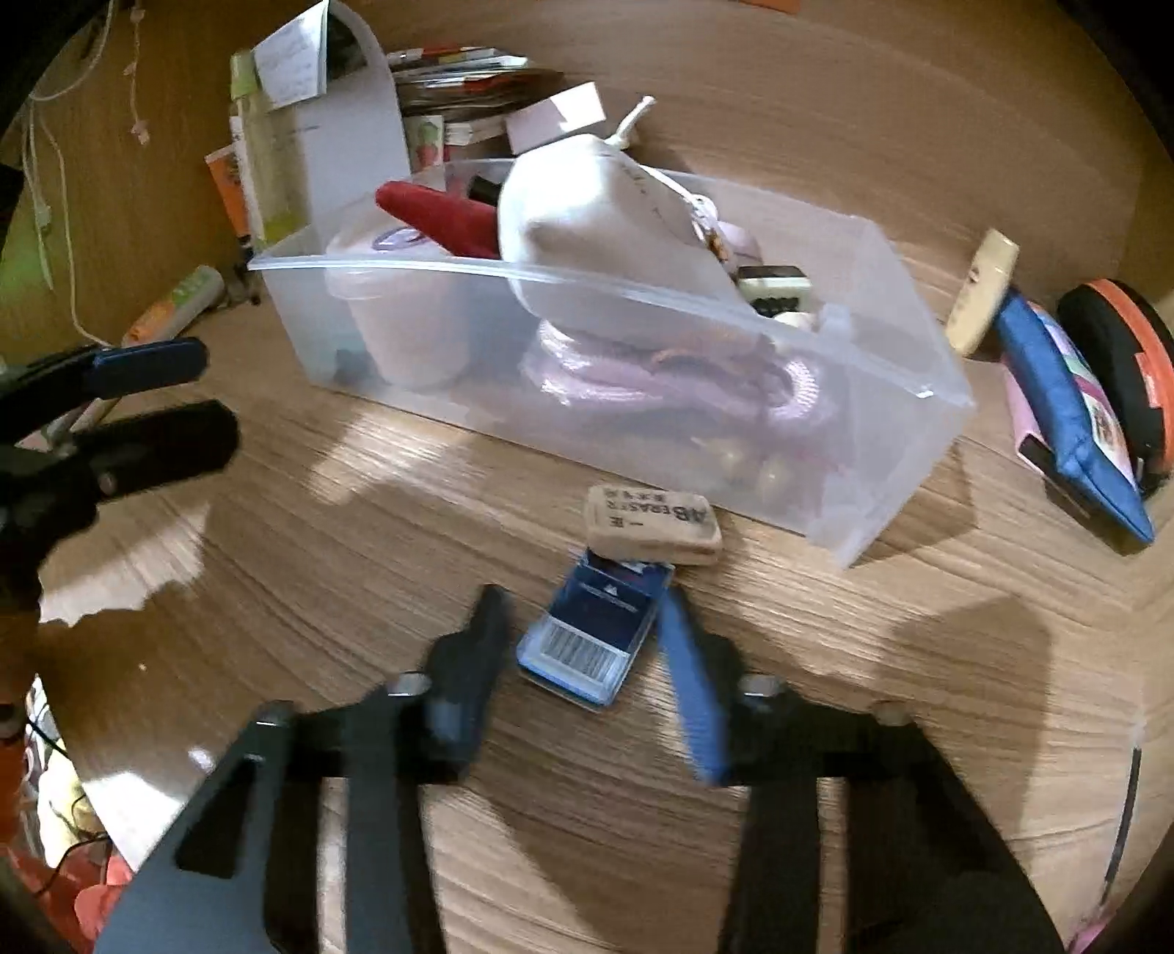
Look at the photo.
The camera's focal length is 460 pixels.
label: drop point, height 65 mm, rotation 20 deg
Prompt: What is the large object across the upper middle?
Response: a clear plastic bin

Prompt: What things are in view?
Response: bin, eraser, small blue pack, pouches, bottles, papers

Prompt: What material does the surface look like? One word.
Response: wood

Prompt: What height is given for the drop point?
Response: 65 mm

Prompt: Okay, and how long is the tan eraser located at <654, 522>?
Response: around 1.6 inches

